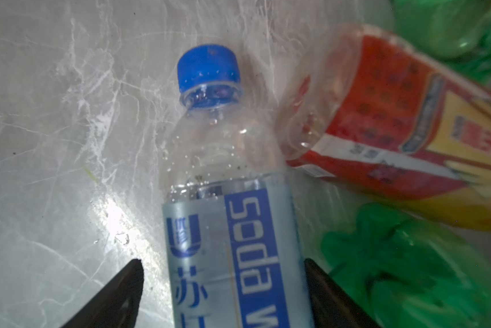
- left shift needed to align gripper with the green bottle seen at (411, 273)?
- No.
